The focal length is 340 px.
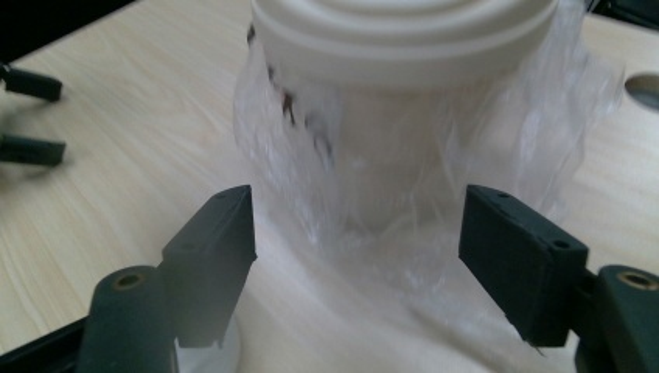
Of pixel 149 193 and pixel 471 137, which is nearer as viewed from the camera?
pixel 471 137

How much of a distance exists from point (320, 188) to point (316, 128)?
0.033 meters

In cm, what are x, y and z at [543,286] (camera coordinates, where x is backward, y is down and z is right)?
(-7.0, 2.1, 4.5)

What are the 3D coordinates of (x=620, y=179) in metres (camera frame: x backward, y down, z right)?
(-0.234, -0.005, 0.204)

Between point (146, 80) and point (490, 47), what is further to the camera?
point (146, 80)

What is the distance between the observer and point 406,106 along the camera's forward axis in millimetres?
132

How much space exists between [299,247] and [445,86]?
0.144 m

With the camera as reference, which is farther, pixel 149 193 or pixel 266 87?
pixel 149 193

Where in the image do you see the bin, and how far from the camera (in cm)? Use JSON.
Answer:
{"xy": [404, 117], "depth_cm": 13.5}

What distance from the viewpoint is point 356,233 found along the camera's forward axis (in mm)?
169

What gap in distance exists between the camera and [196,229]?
0.076m

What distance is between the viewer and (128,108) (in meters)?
0.328

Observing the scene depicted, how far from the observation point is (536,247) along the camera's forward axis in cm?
7.1

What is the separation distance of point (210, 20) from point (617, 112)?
423mm

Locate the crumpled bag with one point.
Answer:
[389,233]

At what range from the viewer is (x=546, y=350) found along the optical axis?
0.181 m

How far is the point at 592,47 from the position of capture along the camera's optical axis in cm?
31.0

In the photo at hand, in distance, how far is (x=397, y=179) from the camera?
156 millimetres

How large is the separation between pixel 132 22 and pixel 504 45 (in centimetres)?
45.9
